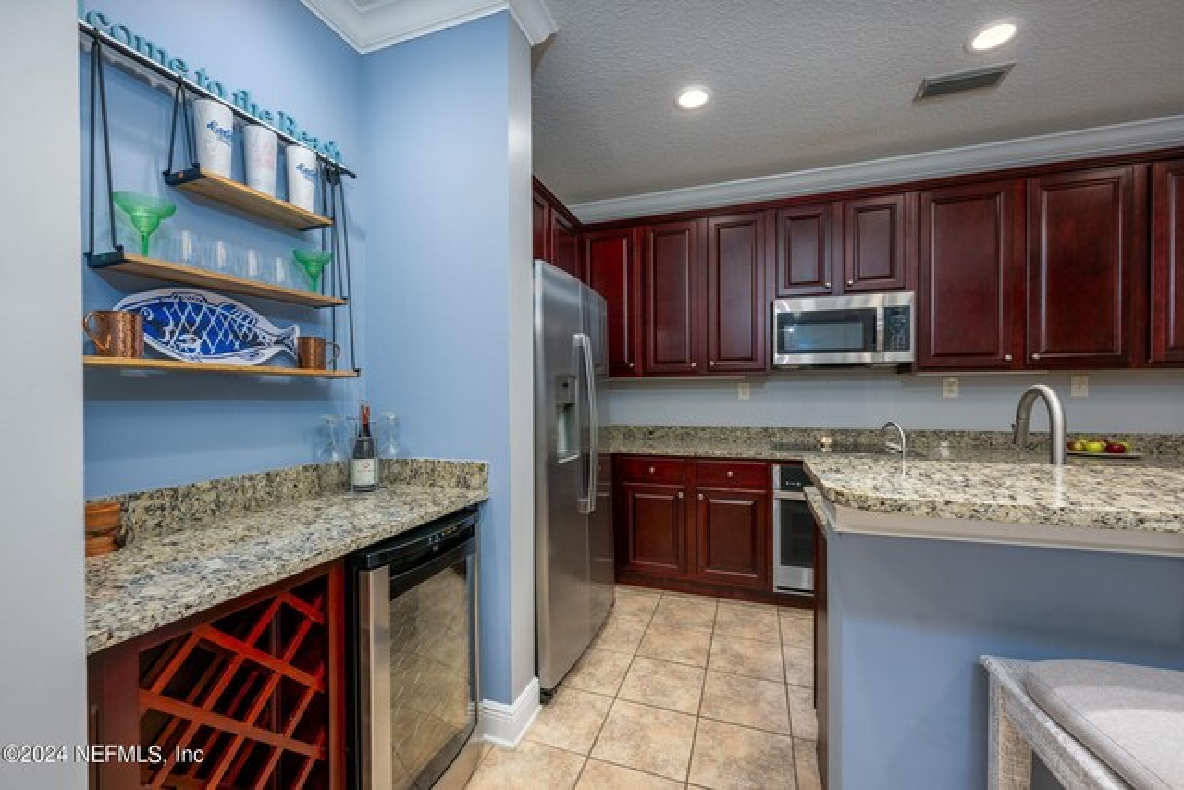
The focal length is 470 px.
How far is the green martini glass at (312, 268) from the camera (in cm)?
161.8
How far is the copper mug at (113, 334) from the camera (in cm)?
110.9
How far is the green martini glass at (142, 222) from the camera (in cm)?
116.7
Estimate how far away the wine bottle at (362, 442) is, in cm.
170.9
